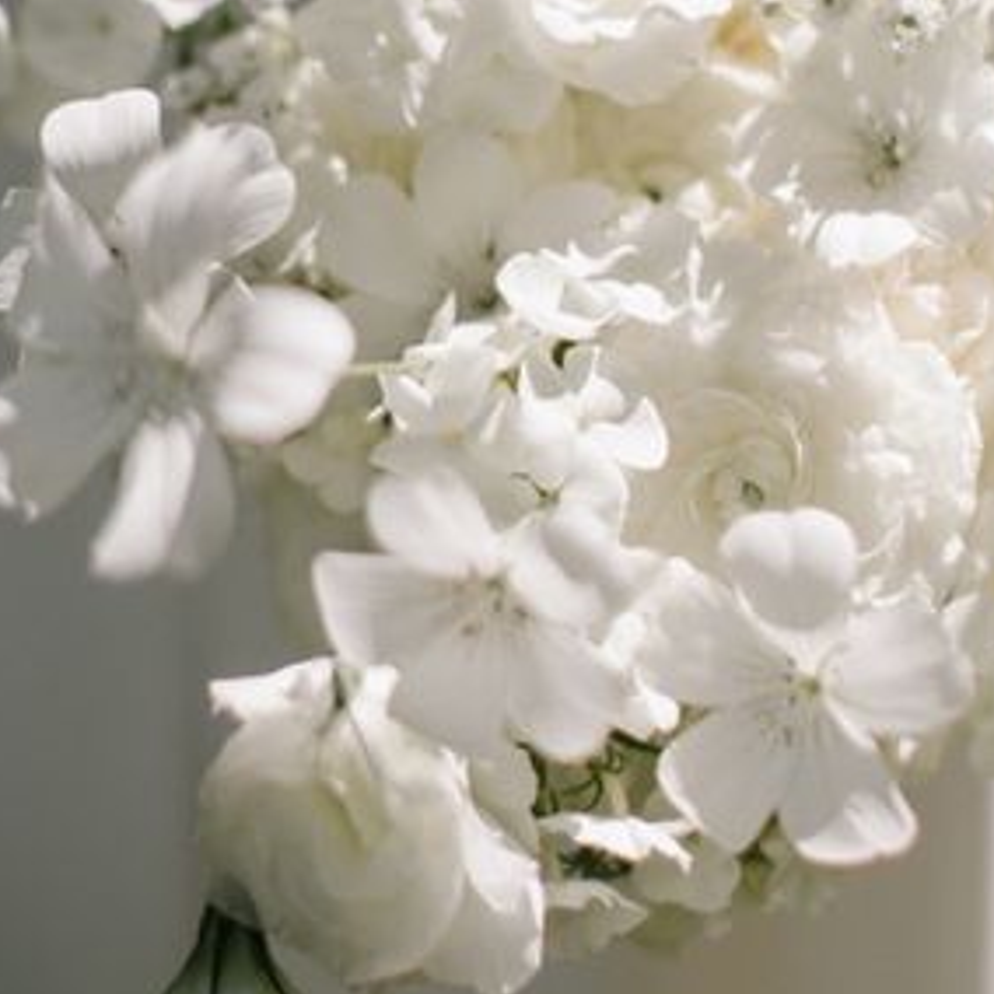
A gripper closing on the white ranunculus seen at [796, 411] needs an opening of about 6.3 cm.
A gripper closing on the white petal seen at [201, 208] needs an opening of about 2.0 cm.
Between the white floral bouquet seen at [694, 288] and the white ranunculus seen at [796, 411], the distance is 2.6 cm.
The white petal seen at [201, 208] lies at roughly 74.2 cm from the camera.
